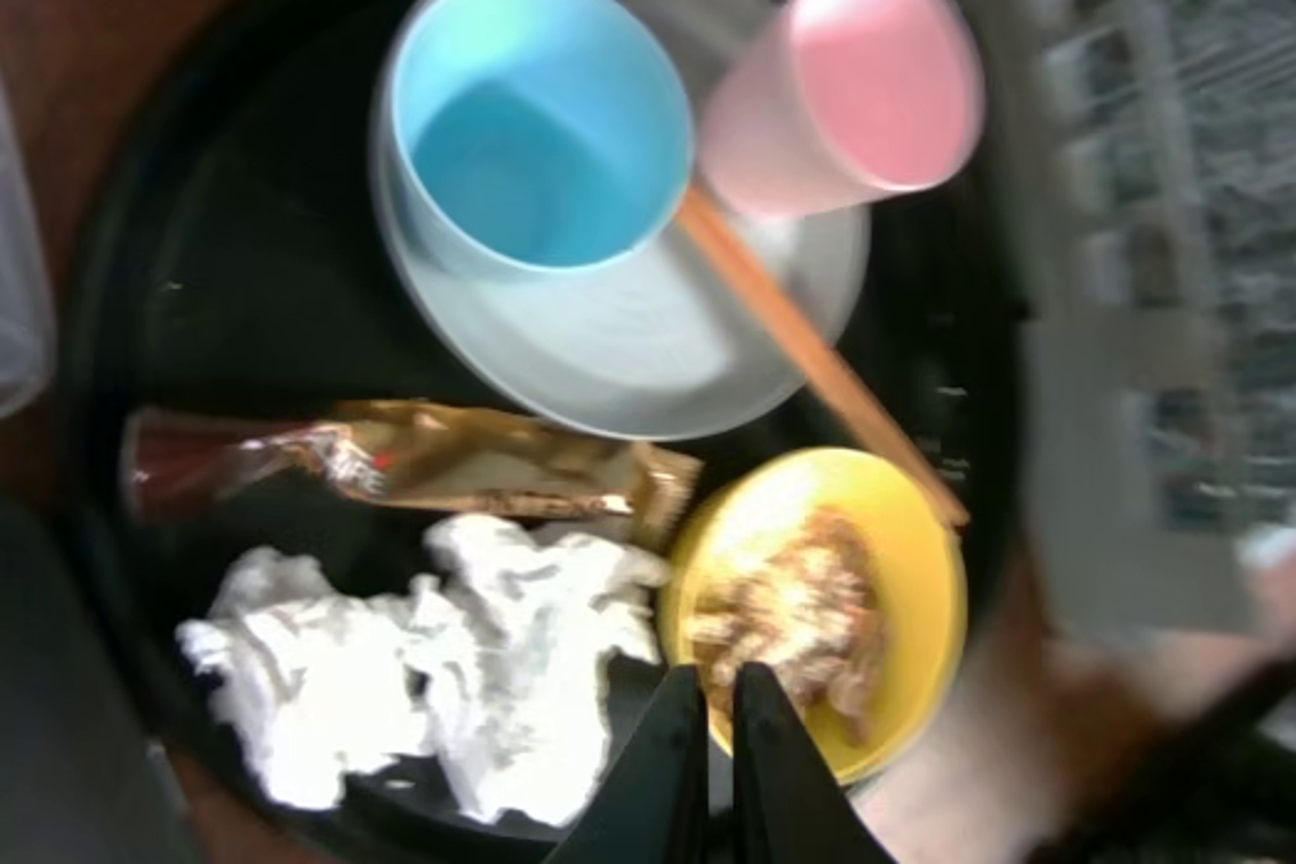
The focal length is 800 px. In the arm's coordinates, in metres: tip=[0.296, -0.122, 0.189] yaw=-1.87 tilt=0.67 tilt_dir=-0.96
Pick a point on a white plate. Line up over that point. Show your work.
White plate: pixel (623, 346)
Spot straight below the gripper: (478, 555)
Offset right in the picture ≈ 0.054 m
Offset up in the picture ≈ 0.074 m
Picture right, in the arm's axes = (cos(yaw), sin(yaw)) = (cos(-1.87), sin(-1.87)) = (-0.295, -0.956)
Picture up, in the arm's axes = (-sin(yaw), cos(yaw)) = (0.956, -0.295)
Move = offset right × picture right + offset up × picture up = 0.054 × (-0.295, -0.956) + 0.074 × (0.956, -0.295) = (0.055, -0.073) m
New position = tip + move = (0.296, -0.122) + (0.055, -0.073) = (0.351, -0.195) m
Length of the move = √(0.055² + (-0.073)²) = 0.091 m
Lined up already (within 0.02 m)? 0.091 ≥ 0.02, so no
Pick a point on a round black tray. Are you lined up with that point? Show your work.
Round black tray: pixel (240, 317)
Spot straight below the gripper: (478, 555)
Offset right in the picture ≈ -0.070 m
Offset up in the picture ≈ 0.072 m
Picture right, in the arm's axes = (cos(yaw), sin(yaw)) = (cos(-1.87), sin(-1.87)) = (-0.295, -0.956)
Picture up, in the arm's axes = (-sin(yaw), cos(yaw)) = (0.956, -0.295)
Move = offset right × picture right + offset up × picture up = -0.070 × (-0.295, -0.956) + 0.072 × (0.956, -0.295) = (0.089, 0.046) m
New position = tip + move = (0.296, -0.122) + (0.089, 0.046) = (0.385, -0.076) m
Length of the move = √(0.089² + 0.046²) = 0.100 m
Lined up (within 0.02 m)? 0.100 ≥ 0.02, so no
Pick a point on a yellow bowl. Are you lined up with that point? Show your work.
Yellow bowl: pixel (828, 477)
Spot straight below the gripper: (478, 555)
Offset right in the picture ≈ 0.128 m
Offset up in the picture ≈ 0.026 m
Picture right, in the arm's axes = (cos(yaw), sin(yaw)) = (cos(-1.87), sin(-1.87)) = (-0.295, -0.956)
Picture up, in the arm's axes = (-sin(yaw), cos(yaw)) = (0.956, -0.295)
Move = offset right × picture right + offset up × picture up = 0.128 × (-0.295, -0.956) + 0.026 × (0.956, -0.295) = (-0.013, -0.130) m
New position = tip + move = (0.296, -0.122) + (-0.013, -0.130) = (0.283, -0.252) m
Length of the move = √((-0.013)² + (-0.130)²) = 0.131 m
Lined up (within 0.02 m)? 0.131 ≥ 0.02, so no
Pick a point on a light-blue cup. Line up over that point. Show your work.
Light-blue cup: pixel (536, 97)
Spot straight below the gripper: (478, 555)
Offset right in the picture ≈ 0.011 m
Offset up in the picture ≈ 0.146 m
Picture right, in the arm's axes = (cos(yaw), sin(yaw)) = (cos(-1.87), sin(-1.87)) = (-0.295, -0.956)
Picture up, in the arm's axes = (-sin(yaw), cos(yaw)) = (0.956, -0.295)
Move = offset right × picture right + offset up × picture up = 0.011 × (-0.295, -0.956) + 0.146 × (0.956, -0.295) = (0.136, -0.054) m
New position = tip + move = (0.296, -0.122) + (0.136, -0.054) = (0.432, -0.176) m
Length of the move = √(0.136² + (-0.054)²) = 0.146 m
Lined up already (within 0.02 m)? 0.146 ≥ 0.02, so no
